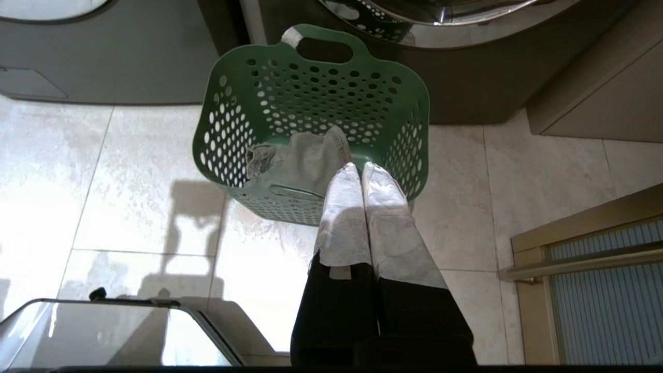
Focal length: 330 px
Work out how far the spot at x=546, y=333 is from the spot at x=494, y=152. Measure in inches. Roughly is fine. Best guess: 18 inches.
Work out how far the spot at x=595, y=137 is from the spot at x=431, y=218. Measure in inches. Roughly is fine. Best guess: 21 inches.
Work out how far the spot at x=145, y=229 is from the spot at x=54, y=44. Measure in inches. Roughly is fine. Best guess: 17 inches.
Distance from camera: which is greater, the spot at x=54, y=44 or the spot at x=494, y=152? Probably the spot at x=494, y=152.
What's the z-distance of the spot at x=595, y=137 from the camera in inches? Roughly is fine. Around 37 inches.
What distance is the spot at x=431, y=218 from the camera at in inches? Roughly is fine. That's 34 inches.
